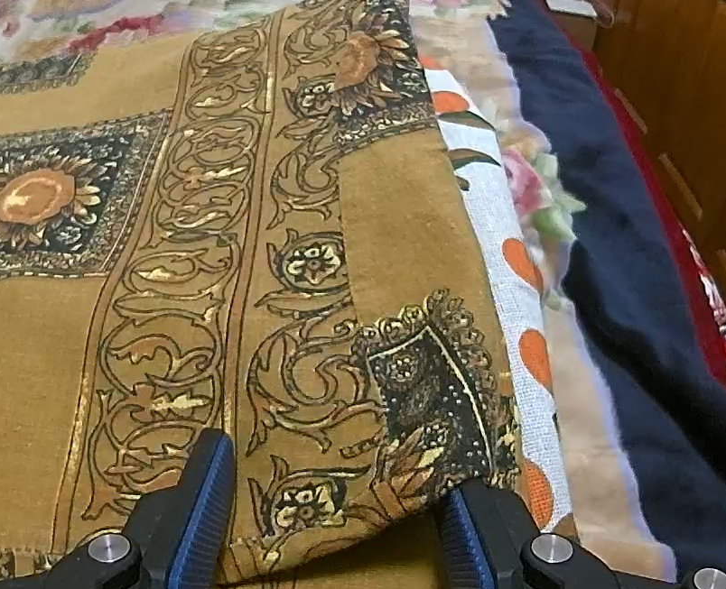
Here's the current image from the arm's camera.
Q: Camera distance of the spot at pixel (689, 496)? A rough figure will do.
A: 37 centimetres
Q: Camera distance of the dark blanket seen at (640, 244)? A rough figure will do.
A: 58 centimetres
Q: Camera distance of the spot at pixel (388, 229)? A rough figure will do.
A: 15 centimetres
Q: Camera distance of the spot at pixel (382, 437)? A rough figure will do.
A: 12 centimetres
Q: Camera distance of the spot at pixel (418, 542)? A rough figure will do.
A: 12 centimetres
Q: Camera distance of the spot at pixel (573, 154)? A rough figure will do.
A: 68 centimetres
